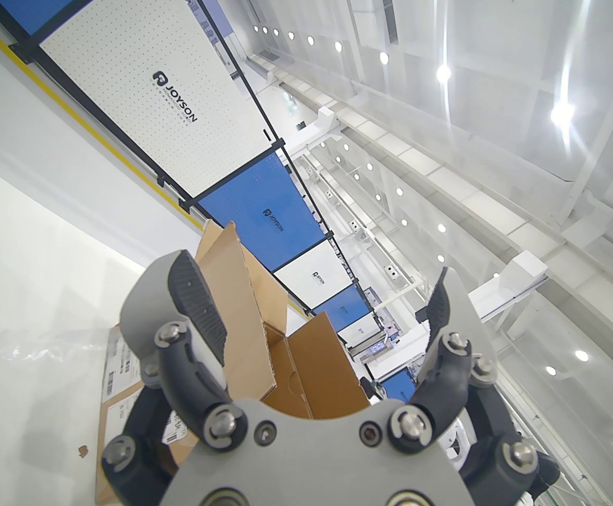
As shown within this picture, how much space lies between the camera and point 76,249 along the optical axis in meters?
0.425

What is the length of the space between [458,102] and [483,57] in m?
0.880

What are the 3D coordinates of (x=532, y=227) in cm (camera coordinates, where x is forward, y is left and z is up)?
(453.5, -442.4, 49.9)

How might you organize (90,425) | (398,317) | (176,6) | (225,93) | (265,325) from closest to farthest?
1. (90,425)
2. (265,325)
3. (176,6)
4. (225,93)
5. (398,317)

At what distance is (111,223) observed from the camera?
4.874 ft

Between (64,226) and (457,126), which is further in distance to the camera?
(457,126)

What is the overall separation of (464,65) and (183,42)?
4385mm

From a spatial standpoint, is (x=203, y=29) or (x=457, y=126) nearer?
(x=203, y=29)

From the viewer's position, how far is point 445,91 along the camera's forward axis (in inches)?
171.80

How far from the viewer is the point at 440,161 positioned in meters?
5.462

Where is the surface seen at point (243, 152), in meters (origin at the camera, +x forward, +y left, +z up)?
(2.372, 0.589, 0.943)

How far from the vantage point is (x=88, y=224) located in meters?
1.324

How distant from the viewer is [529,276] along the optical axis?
14.023ft

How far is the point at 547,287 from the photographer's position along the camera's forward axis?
4.511 meters

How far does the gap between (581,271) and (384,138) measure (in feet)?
16.442

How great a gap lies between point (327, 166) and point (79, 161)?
7.161 metres

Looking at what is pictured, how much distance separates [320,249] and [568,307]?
4.737m

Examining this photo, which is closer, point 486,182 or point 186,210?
point 186,210

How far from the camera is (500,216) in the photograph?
4.703m

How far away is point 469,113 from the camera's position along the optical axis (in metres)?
4.322

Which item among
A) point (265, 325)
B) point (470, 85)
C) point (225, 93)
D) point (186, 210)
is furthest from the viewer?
point (470, 85)

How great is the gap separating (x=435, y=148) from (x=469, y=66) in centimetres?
182.0

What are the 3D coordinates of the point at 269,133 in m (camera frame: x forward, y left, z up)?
(2.347, 0.343, 1.113)
